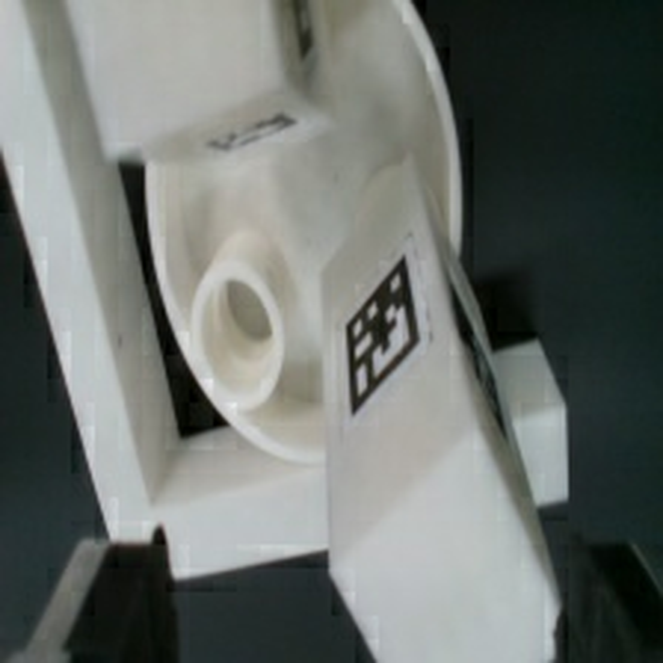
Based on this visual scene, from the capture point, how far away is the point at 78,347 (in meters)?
0.169

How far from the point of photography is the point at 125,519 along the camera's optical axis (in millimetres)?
184

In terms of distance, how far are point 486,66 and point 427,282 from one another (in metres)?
0.076

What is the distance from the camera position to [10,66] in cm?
14.6

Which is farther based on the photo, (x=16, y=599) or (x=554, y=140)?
(x=16, y=599)

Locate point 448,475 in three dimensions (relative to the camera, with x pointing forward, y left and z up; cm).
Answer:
(9.0, -2.2, -1.6)

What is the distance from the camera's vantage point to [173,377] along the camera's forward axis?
0.663 feet

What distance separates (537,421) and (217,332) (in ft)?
0.383

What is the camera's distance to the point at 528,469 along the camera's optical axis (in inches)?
6.44

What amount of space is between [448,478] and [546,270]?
0.359 ft

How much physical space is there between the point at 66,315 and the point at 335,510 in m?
0.116

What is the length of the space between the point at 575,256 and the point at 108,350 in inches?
6.83

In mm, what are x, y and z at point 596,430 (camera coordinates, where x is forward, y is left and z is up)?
(191, -106, -24)

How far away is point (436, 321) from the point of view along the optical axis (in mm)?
104

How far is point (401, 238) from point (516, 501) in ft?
0.164

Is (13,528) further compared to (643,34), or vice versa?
(13,528)

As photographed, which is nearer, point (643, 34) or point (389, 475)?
point (389, 475)

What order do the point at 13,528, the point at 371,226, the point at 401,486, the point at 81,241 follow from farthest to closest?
1. the point at 13,528
2. the point at 81,241
3. the point at 371,226
4. the point at 401,486

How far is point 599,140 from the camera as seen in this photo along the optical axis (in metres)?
0.167

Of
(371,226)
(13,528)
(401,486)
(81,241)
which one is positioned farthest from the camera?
(13,528)

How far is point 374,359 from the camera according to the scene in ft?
0.380

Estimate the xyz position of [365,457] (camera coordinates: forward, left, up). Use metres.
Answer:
(0.104, -0.007, -0.017)

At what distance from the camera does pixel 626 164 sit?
6.60 inches
